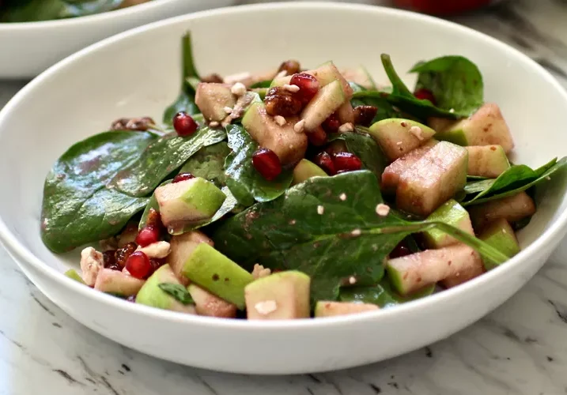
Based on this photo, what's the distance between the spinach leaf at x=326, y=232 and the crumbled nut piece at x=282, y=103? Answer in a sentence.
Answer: It's about 4.6 centimetres.
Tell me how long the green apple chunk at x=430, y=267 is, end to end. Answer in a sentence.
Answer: It comes to about 2.6 centimetres.
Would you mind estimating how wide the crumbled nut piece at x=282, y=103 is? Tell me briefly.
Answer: Around 0.8 centimetres across.
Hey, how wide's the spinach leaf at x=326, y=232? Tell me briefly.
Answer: About 3.3 centimetres.
